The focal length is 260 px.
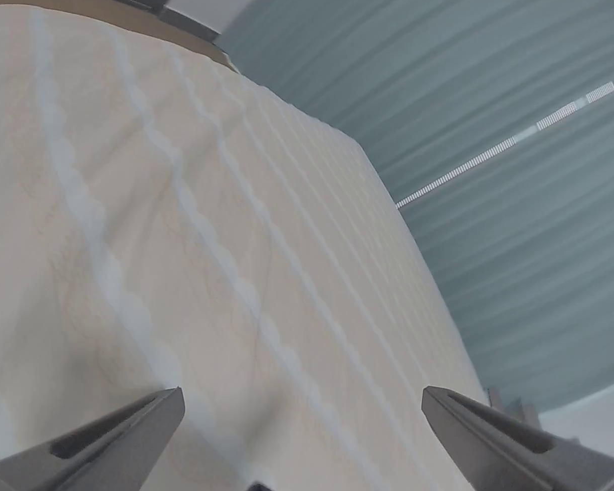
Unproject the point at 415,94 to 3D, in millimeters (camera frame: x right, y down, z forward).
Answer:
(546, -765, 1166)

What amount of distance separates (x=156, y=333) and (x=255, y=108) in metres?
0.35

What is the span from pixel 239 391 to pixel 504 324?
1.58 m

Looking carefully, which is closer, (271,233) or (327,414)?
(327,414)

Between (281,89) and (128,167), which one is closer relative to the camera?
(128,167)

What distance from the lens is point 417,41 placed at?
1.09 m

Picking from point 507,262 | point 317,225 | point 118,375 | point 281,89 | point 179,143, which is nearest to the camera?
point 118,375

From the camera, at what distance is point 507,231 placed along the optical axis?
1100 mm

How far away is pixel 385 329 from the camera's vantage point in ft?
1.13

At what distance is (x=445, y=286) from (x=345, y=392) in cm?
127.3

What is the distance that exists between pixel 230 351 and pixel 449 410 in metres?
0.12

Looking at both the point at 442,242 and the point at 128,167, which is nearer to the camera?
the point at 128,167

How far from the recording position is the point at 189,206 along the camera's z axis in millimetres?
174

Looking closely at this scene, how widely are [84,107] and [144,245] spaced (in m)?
0.11

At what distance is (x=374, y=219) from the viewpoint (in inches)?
23.65

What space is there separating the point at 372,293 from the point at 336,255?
3.54 inches

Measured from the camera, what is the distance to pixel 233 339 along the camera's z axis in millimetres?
150

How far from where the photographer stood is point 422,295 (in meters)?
0.68

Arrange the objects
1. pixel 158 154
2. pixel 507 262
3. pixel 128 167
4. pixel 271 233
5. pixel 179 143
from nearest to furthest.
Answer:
pixel 128 167 → pixel 158 154 → pixel 179 143 → pixel 271 233 → pixel 507 262

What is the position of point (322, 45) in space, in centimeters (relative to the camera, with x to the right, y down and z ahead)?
(9.2, -115.6, 129.9)

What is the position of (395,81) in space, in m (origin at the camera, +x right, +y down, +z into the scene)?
(0.453, -0.850, 1.191)

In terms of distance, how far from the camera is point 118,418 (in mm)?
53

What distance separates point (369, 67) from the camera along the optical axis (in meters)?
1.23
